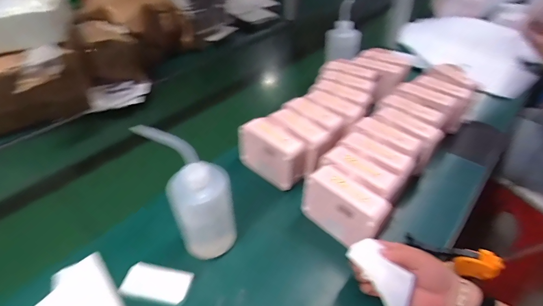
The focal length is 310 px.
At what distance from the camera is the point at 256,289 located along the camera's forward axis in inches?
17.44

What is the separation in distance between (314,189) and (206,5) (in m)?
0.896

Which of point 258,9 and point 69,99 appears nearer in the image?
point 69,99

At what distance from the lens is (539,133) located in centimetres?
81.2

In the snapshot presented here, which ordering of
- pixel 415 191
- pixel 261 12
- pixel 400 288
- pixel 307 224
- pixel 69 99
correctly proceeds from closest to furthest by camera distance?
pixel 400 288 < pixel 307 224 < pixel 415 191 < pixel 69 99 < pixel 261 12

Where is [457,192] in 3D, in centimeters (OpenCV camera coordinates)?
(34.4, 7.3, 56.5)

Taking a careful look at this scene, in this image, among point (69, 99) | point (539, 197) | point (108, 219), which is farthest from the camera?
point (539, 197)

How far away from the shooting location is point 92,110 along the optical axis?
75.9cm

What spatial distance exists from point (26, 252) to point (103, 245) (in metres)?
0.202

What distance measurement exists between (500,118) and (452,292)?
61.1cm

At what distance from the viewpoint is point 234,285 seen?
444 mm

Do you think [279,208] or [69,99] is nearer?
[279,208]

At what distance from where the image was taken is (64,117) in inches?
29.50

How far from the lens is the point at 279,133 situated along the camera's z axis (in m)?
0.557

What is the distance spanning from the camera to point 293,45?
4.116 feet

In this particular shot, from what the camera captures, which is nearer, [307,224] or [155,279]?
[155,279]

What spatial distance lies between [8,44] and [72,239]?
438 millimetres

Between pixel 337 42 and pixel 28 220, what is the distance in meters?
0.802

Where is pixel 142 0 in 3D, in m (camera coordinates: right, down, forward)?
(-0.438, -0.514, 1.034)

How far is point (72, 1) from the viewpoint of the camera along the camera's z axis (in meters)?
1.185

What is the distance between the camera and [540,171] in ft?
2.767

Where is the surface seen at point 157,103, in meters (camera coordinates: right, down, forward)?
(-0.323, -0.141, 0.865)

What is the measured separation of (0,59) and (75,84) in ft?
0.471
